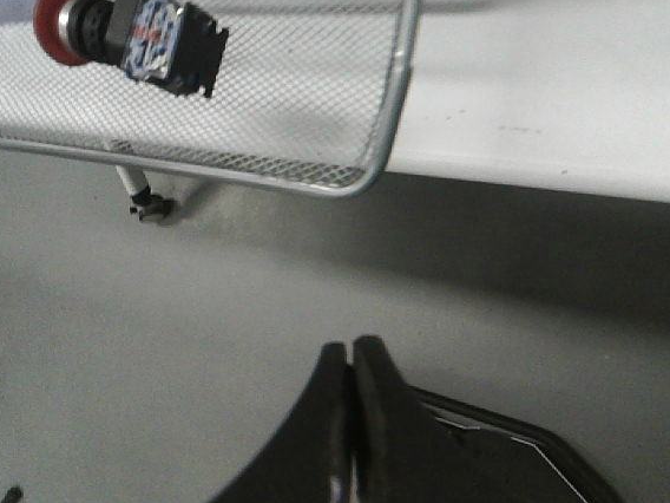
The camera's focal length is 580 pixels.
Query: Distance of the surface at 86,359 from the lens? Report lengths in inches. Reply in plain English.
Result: The estimated depth of the surface at 86,359 from the camera is 56.3 in.
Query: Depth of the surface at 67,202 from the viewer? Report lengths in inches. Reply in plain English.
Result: The estimated depth of the surface at 67,202 from the camera is 59.6 in.
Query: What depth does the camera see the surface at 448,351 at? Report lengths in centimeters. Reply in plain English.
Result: Along the camera's viewing axis, the surface at 448,351 is 106.2 cm out.
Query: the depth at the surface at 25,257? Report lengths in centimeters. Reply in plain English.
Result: The camera sees the surface at 25,257 at a depth of 155.4 cm.
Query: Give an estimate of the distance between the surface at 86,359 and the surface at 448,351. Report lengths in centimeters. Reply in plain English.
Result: A straight line from the surface at 86,359 to the surface at 448,351 would be 88.6 cm long.
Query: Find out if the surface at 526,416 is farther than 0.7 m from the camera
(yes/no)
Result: Yes.
